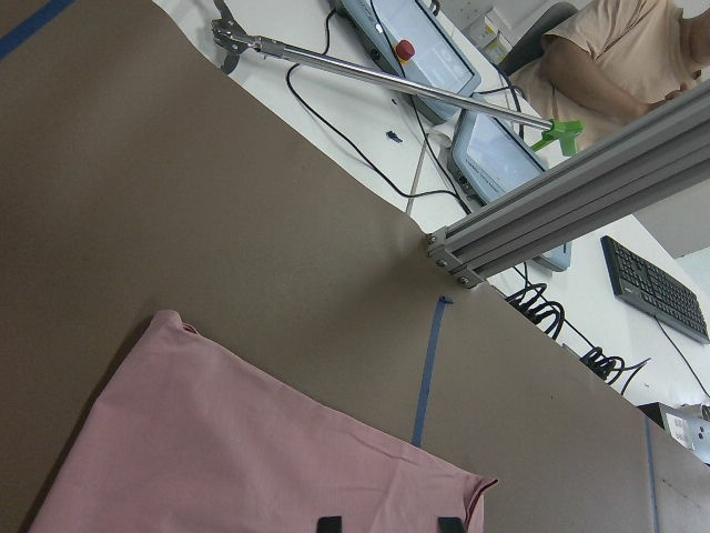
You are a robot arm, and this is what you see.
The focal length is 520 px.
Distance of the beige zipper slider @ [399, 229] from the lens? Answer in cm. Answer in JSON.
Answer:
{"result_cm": null}
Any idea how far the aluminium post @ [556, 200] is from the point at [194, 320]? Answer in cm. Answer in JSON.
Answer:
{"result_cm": 30.5}
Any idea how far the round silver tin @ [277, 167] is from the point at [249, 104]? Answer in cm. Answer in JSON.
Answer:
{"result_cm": null}
